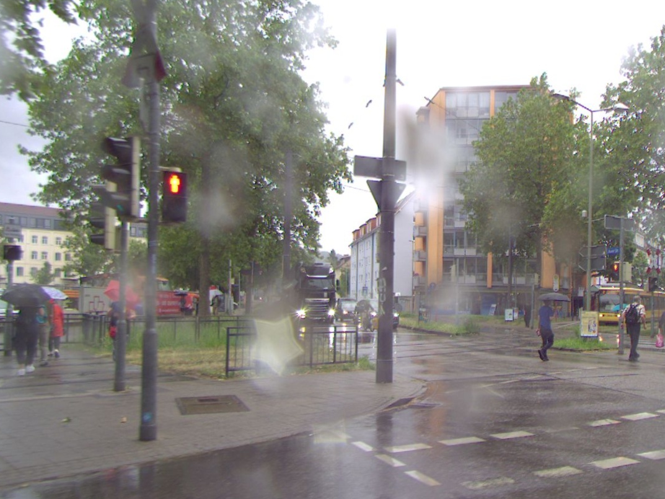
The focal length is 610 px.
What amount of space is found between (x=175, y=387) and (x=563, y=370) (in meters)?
7.27

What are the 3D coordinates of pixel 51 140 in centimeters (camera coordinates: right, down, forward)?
(-973, -364, 2326)

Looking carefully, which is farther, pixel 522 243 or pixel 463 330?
pixel 522 243

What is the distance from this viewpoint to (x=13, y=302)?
1312 cm

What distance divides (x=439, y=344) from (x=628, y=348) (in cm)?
3259

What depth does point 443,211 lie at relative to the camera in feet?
206

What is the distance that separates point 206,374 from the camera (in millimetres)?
12315

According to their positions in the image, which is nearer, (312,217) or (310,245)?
(312,217)

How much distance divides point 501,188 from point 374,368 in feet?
136

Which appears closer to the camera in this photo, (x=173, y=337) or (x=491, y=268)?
(x=173, y=337)

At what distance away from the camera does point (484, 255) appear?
61326 mm

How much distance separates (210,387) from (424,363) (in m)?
39.8

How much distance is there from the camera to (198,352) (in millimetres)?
16039

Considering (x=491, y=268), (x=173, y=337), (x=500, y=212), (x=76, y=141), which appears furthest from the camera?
(x=491, y=268)

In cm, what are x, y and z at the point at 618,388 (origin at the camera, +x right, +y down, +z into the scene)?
(456, 212, 917)

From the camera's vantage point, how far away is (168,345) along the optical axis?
1833 centimetres

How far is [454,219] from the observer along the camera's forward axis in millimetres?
62203

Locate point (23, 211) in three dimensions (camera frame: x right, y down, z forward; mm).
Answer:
(-7981, -925, 17275)

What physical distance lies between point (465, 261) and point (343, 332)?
5028 cm

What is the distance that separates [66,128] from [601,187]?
22858 millimetres

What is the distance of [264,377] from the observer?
38.4 ft

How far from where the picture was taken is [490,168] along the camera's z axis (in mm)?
44340

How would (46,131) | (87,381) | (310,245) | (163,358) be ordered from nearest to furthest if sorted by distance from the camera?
(87,381) < (163,358) < (46,131) < (310,245)
